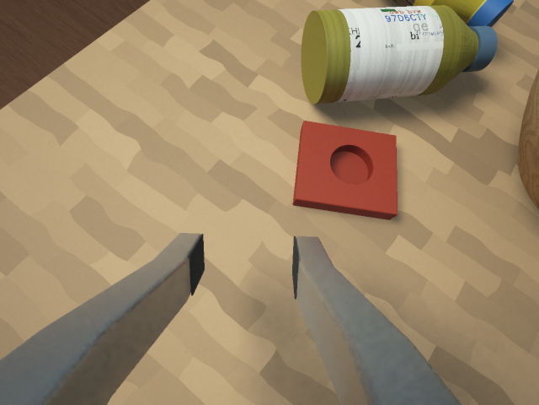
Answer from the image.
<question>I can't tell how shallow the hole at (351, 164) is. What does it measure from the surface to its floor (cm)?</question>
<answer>0.9</answer>
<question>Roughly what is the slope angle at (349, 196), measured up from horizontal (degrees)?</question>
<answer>0</answer>
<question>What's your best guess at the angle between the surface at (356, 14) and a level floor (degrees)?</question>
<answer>14</answer>
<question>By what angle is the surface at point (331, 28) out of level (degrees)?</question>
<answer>8</answer>
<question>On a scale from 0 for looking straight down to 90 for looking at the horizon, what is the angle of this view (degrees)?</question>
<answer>21</answer>
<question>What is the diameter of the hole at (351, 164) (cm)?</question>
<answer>2.9</answer>
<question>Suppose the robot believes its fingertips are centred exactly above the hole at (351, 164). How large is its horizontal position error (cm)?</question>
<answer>9.7</answer>
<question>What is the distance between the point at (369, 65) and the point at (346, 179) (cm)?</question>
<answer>7.2</answer>
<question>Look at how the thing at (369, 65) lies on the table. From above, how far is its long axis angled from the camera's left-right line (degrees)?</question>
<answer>10</answer>
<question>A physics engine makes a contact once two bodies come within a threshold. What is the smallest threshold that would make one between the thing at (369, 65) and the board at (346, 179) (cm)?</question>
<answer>1.3</answer>
